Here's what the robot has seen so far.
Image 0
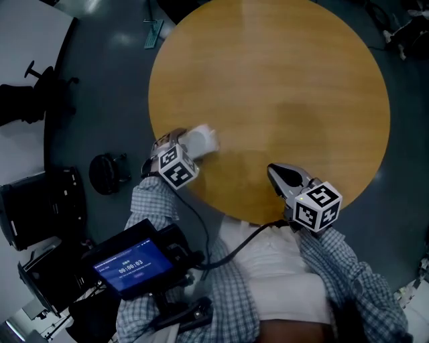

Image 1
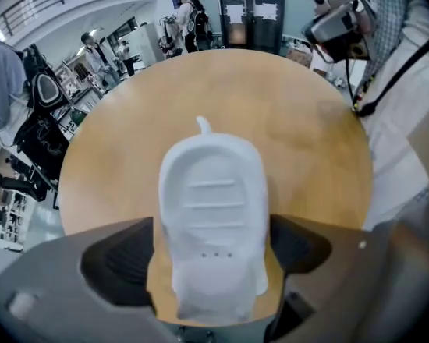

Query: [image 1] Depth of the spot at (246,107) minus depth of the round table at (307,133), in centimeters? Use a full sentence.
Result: With the round table at (307,133) set to zero depth, the spot at (246,107) sits at 4.2 centimetres.
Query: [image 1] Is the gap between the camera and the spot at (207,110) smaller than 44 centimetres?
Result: yep
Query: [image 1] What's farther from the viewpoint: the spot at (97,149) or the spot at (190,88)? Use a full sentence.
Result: Of the spot at (97,149) and the spot at (190,88), the one sitting further away is the spot at (190,88).
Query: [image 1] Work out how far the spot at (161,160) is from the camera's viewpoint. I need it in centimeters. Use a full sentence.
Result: From the look of it, the spot at (161,160) is 17.8 centimetres from the camera.
